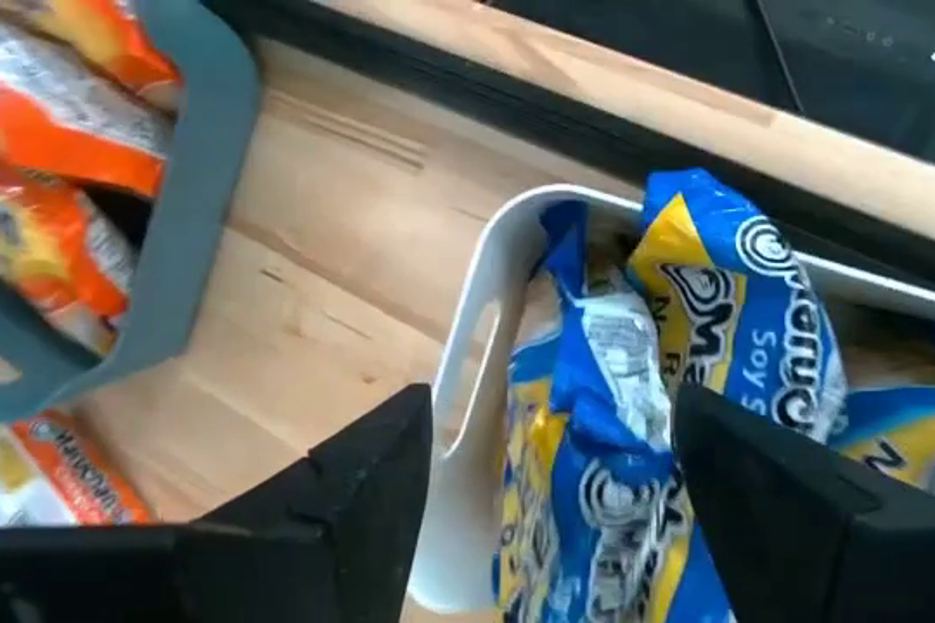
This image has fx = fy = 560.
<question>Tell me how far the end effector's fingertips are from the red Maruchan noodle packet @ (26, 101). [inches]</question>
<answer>8.0</answer>
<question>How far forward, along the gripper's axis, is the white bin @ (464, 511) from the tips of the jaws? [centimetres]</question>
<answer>6.5</answer>
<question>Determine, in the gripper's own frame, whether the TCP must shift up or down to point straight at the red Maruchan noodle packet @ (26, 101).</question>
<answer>up</answer>
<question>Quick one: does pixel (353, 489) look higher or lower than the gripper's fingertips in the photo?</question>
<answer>lower</answer>
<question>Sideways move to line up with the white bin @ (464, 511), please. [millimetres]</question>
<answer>25 left</answer>
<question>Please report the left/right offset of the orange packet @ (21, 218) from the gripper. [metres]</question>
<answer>0.191 left</answer>
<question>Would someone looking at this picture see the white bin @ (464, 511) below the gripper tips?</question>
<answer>yes</answer>
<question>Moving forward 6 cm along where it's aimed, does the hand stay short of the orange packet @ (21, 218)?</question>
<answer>yes</answer>
